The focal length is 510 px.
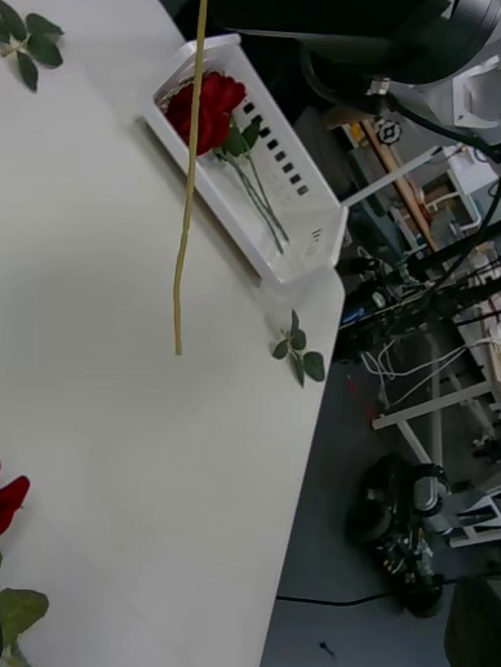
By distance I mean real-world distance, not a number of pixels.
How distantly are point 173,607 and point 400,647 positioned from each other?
87.67 inches

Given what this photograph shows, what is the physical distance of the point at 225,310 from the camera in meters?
0.69

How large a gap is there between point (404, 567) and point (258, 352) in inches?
79.38

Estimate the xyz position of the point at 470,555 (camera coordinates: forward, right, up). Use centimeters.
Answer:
(326.6, 140.8, -142.5)

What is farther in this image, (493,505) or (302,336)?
(493,505)

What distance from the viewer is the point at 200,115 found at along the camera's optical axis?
0.71m

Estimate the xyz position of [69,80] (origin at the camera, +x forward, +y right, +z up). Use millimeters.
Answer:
(614, -223, 312)

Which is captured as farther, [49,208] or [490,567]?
[490,567]

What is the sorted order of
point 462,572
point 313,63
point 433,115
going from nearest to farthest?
point 313,63 < point 433,115 < point 462,572

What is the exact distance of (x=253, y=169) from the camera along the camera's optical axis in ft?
3.06

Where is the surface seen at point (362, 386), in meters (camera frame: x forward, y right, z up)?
(3.052, 0.663, -0.316)

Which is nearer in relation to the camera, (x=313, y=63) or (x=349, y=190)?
(x=313, y=63)

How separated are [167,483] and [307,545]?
1.67 m

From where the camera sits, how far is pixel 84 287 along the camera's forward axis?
0.49m

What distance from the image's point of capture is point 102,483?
41.5 cm

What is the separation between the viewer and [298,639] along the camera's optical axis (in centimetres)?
169.9

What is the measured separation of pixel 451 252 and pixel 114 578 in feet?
3.46

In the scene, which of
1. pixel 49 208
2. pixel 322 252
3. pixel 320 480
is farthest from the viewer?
pixel 320 480

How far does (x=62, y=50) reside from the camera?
0.63 metres

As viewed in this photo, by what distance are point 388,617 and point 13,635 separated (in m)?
2.33

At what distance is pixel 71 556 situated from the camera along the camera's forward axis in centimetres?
36.6

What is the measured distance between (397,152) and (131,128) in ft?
9.61

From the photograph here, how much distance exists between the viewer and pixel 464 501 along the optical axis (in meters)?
2.34
